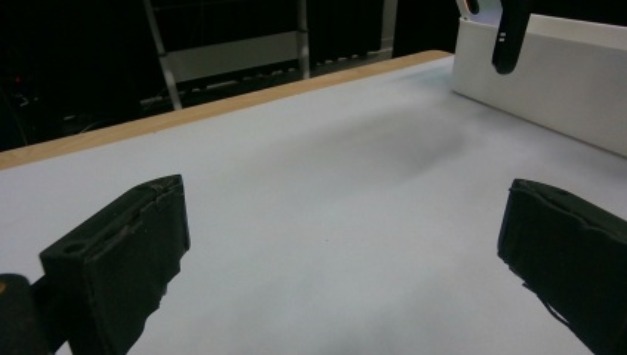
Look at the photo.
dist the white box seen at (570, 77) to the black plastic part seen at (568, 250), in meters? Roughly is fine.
Somewhere around 0.34 m.
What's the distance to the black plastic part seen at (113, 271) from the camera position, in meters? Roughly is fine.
Depth: 0.07 m.
